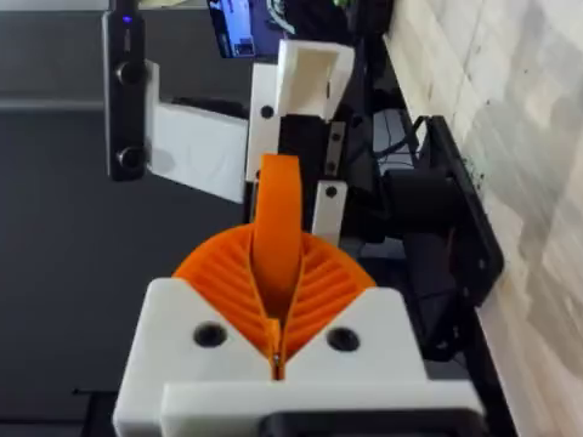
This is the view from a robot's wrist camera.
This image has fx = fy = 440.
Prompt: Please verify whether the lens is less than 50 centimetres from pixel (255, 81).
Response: yes

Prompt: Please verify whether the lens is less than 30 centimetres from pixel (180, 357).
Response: yes

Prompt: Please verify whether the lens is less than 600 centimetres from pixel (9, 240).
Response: yes

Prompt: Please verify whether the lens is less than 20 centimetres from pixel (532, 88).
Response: no

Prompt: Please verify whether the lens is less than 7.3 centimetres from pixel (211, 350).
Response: no

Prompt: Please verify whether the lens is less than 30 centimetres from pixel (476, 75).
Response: no

